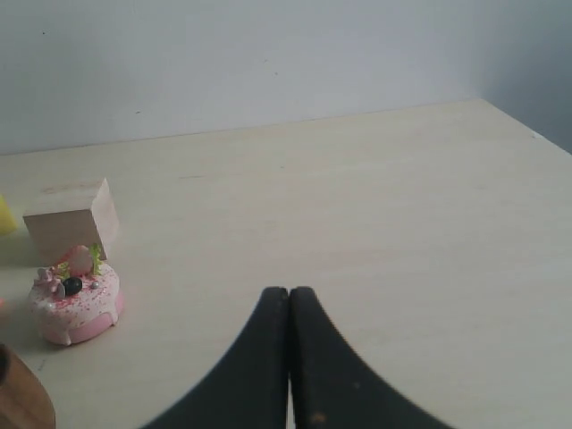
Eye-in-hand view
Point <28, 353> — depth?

13.4 inches

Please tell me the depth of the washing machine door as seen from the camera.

can't see any washing machine door

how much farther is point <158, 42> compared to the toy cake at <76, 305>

11.0 inches

